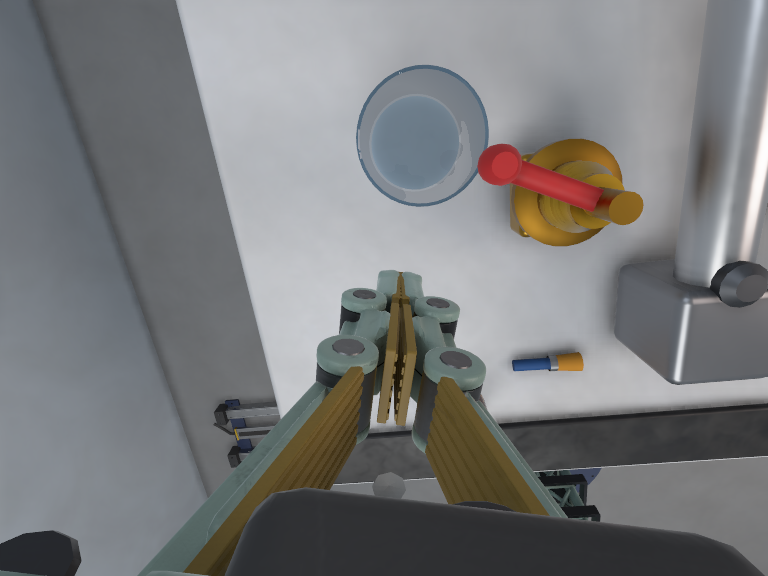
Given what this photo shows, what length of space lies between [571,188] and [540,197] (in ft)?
0.237

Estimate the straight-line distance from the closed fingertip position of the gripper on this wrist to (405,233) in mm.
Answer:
303

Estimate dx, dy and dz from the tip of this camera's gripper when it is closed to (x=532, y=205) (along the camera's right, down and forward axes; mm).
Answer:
(147, -98, 190)

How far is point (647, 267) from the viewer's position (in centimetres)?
46.6

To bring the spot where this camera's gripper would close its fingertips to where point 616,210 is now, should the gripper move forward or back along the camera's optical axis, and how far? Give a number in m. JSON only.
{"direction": "forward", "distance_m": 0.092}

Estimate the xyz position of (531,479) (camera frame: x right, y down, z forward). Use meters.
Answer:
(0.033, 0.043, 0.085)

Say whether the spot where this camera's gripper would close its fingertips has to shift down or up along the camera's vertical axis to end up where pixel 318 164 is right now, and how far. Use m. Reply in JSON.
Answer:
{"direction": "up", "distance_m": 0.165}

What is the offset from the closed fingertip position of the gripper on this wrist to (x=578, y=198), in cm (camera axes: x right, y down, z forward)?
(15.3, -8.6, 11.0)

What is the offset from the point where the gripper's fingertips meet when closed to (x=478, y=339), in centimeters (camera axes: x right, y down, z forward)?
(12.7, 6.0, 33.6)

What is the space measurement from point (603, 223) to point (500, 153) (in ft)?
0.424

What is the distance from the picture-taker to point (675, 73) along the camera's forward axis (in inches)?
16.74

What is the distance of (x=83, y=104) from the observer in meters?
1.280

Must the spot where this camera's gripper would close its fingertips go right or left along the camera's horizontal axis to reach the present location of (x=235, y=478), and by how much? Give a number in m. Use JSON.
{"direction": "left", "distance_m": 0.040}

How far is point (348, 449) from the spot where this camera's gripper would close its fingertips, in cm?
9.2

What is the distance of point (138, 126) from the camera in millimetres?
1296

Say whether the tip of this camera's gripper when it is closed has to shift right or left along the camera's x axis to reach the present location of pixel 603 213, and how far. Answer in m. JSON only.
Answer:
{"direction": "right", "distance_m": 0.169}

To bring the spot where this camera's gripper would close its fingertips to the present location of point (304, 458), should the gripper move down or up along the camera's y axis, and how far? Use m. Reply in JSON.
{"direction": "down", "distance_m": 0.026}

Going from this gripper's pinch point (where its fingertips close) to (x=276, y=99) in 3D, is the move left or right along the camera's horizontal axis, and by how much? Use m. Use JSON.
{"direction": "left", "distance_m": 0.133}

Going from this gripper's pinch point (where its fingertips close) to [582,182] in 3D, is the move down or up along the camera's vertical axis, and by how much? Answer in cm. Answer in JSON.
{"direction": "up", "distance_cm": 10.0}
